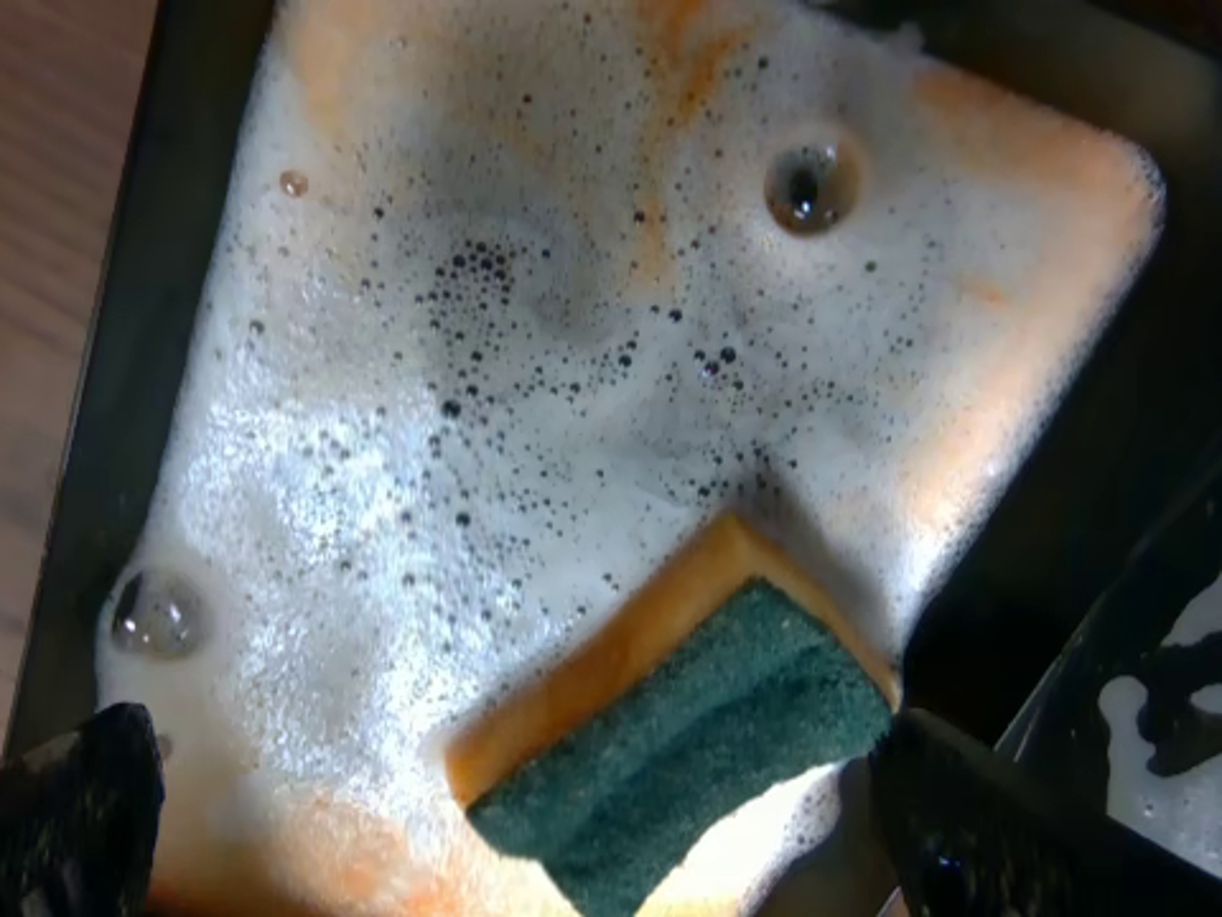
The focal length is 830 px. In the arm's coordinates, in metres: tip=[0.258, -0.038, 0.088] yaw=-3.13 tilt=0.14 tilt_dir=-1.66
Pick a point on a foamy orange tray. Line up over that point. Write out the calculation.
Foamy orange tray: pixel (459, 383)
Where the gripper would land: (509, 481)
Error right in the picture: about -0.011 m
Error up in the picture: about 0.022 m
Picture right, in the arm's axes = (cos(yaw), sin(yaw)) = (cos(-3.13), sin(-3.13)) = (-1.000, -0.012)
Picture up, in the arm's axes = (-sin(yaw), cos(yaw)) = (0.012, -1.000)
Move = error right * picture right + error up * picture up = -0.011 * (-1.000, -0.012) + 0.022 * (0.012, -1.000) = (0.011, -0.022) m
New position = tip + move = (0.258, -0.038) + (0.011, -0.022) = (0.269, -0.060) m
Distance to move = sqrt(0.011^2 + (-0.022)^2) = 0.025 m
Already lined up (within 0.02 m)? 0.025 >= 0.02, so no
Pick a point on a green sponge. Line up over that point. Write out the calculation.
Green sponge: pixel (698, 727)
Where the gripper would land: (509, 481)
Error right in the picture: about 0.039 m
Error up in the picture: about -0.045 m
Picture right, in the arm's axes = (cos(yaw), sin(yaw)) = (cos(-3.13), sin(-3.13)) = (-1.000, -0.012)
Picture up, in the arm's axes = (-sin(yaw), cos(yaw)) = (0.012, -1.000)
Move = error right * picture right + error up * picture up = 0.039 * (-1.000, -0.012) + (-0.045) * (0.012, -1.000) = (-0.040, 0.045) m
New position = tip + move = (0.258, -0.038) + (-0.040, 0.045) = (0.218, 0.007) m
Distance to move = sqrt((-0.040)^2 + 0.045^2) = 0.060 m
Already lined up (within 0.02 m)? 0.060 >= 0.02, so no
